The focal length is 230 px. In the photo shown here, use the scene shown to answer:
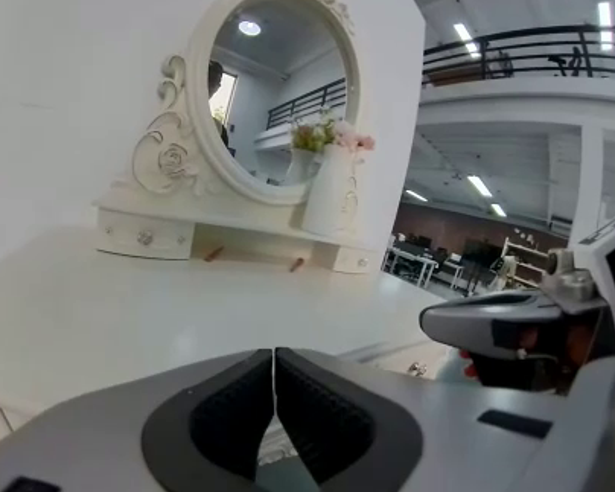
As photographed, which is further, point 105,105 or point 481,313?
point 105,105

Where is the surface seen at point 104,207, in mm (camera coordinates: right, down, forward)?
(-318, -62, 276)

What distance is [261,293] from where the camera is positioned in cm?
35.9

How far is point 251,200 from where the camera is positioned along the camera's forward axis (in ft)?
1.798

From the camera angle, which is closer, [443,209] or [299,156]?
[299,156]

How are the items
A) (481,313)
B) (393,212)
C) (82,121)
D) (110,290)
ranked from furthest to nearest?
(393,212) > (82,121) > (110,290) > (481,313)

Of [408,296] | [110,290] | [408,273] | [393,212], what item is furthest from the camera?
[408,273]

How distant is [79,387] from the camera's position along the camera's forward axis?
9.3 cm

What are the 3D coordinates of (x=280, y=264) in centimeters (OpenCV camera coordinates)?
(-6.4, 4.5, 55.2)

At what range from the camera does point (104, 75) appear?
28.9cm

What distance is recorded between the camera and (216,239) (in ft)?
1.692

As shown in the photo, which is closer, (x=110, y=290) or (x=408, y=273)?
(x=110, y=290)

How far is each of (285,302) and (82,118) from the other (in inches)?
21.32

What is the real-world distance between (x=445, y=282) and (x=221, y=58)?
6092 mm

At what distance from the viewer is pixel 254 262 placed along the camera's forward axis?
507 millimetres

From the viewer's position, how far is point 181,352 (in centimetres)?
17.3

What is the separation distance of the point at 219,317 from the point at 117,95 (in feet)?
1.606

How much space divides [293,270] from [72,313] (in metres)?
0.426

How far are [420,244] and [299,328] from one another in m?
5.494

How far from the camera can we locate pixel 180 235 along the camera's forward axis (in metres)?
0.366

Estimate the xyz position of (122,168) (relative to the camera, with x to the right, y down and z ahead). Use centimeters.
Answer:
(-37.6, -16.4, 36.7)

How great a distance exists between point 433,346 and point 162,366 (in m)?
0.487

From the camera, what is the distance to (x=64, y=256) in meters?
0.234
